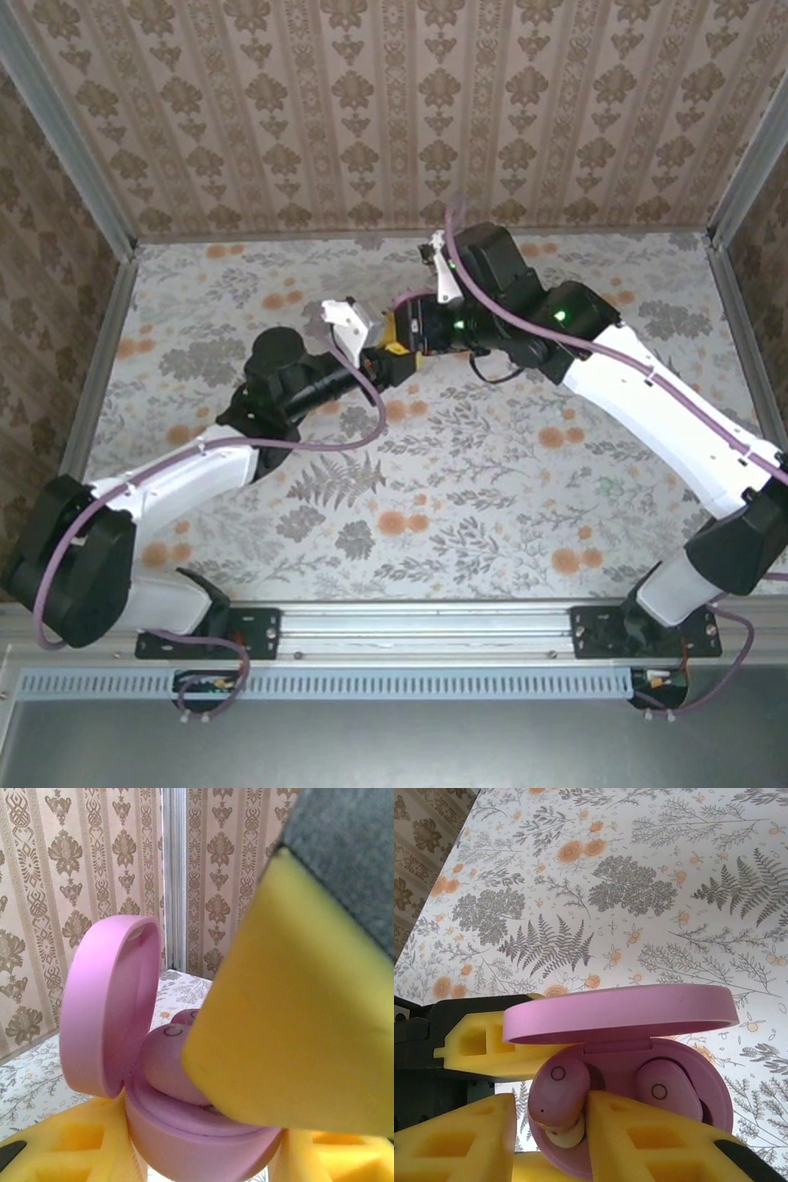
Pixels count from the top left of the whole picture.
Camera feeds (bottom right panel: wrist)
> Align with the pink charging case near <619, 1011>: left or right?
Right.
